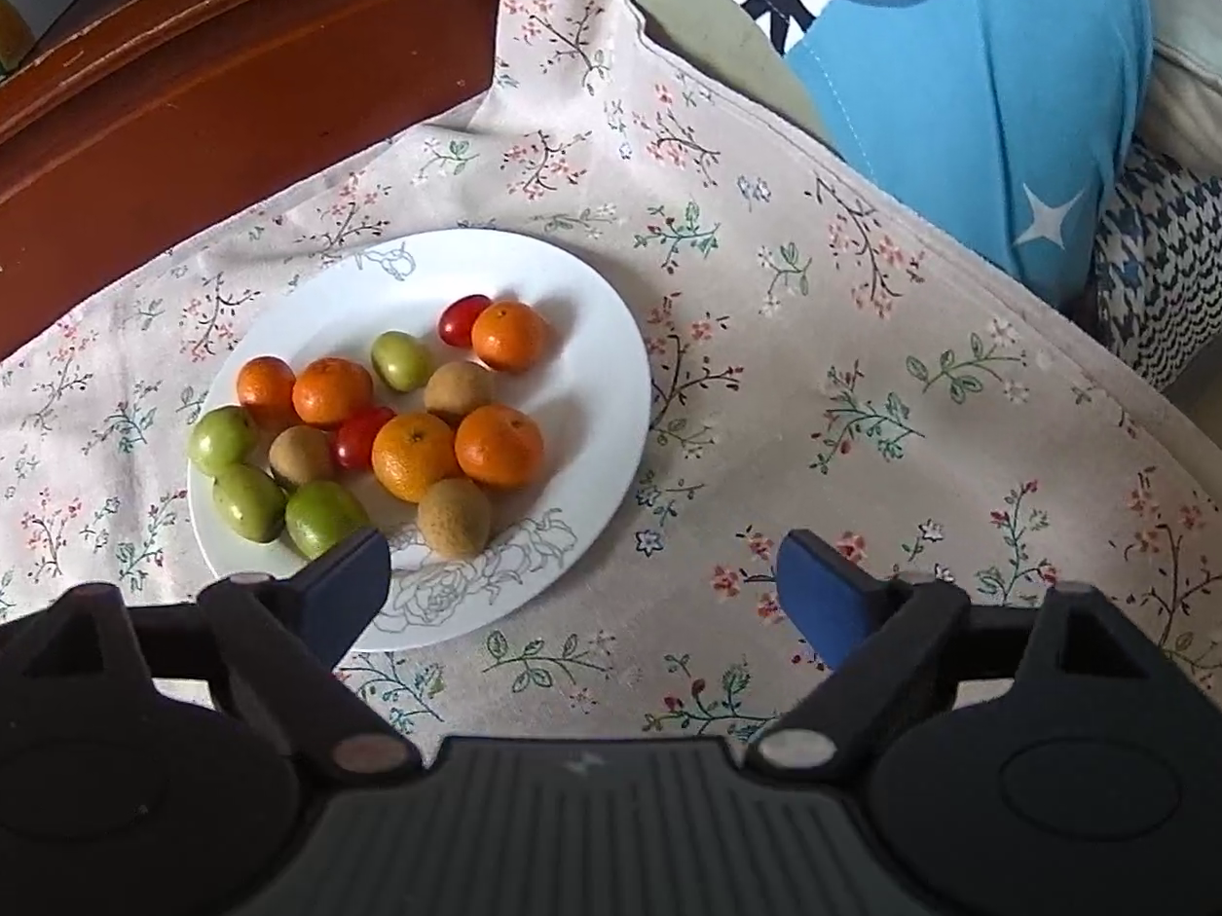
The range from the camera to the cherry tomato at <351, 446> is 11 in.
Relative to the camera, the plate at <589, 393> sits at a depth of 11 in.
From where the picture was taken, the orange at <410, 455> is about 10 in away.
